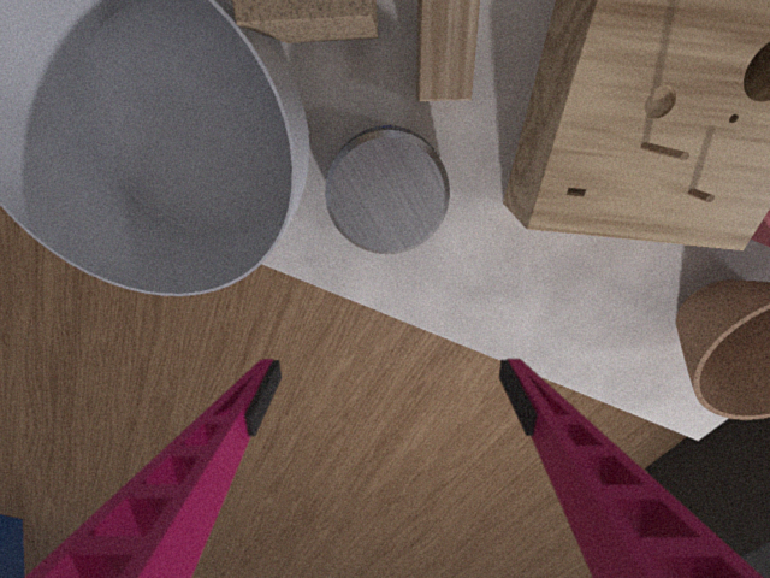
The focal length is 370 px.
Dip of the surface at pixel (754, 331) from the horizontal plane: 65°
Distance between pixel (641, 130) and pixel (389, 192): 15 centimeters
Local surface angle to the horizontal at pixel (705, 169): 0°
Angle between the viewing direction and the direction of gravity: 30°
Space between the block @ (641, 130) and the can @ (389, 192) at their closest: 5 centimeters
